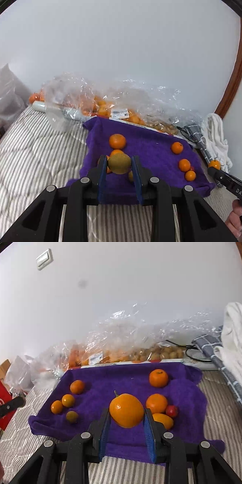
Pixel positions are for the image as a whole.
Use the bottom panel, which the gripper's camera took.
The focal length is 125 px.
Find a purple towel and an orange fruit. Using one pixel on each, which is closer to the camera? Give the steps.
Purple towel: at (130, 380), depth ≈ 31.2 cm
Orange fruit: at (126, 410), depth ≈ 10.2 cm
Depths: 10.2 < 31.2
Answer: orange fruit
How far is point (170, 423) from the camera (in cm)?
17.9
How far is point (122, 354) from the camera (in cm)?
37.1
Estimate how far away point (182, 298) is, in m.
0.32
